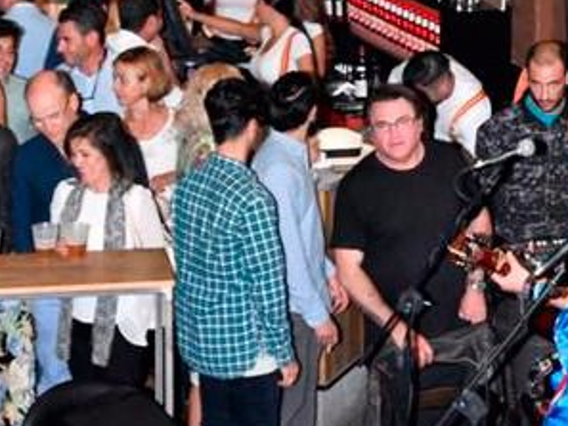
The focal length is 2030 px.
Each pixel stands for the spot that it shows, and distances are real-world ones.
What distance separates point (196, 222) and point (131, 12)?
2.38m

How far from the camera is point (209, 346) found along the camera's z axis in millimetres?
5490

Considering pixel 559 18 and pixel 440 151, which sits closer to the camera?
pixel 440 151

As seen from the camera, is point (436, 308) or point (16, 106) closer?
point (436, 308)

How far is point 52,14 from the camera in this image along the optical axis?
30.8 ft

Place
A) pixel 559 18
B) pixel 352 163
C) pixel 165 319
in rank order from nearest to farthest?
1. pixel 165 319
2. pixel 352 163
3. pixel 559 18

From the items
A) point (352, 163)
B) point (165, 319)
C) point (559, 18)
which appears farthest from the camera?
point (559, 18)

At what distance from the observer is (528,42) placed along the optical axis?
8.44 m

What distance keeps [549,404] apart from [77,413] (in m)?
1.19

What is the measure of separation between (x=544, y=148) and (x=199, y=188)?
102 centimetres

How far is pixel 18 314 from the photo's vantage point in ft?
20.7

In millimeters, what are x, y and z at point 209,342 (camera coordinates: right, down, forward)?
(-200, 350, 5482)

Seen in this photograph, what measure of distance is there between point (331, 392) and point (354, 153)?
1.01m

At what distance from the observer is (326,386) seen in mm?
6310

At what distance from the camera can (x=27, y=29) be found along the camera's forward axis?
8.08 meters

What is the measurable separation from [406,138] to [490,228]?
0.46m

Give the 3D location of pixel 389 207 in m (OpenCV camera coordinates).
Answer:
(0.30, -0.02, 5.72)

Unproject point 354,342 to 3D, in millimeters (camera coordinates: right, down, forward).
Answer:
(227, 416, 6503)

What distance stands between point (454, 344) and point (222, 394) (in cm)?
71

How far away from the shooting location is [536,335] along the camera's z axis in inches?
239

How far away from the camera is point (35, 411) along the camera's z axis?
516 cm

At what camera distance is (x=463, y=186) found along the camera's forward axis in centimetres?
506
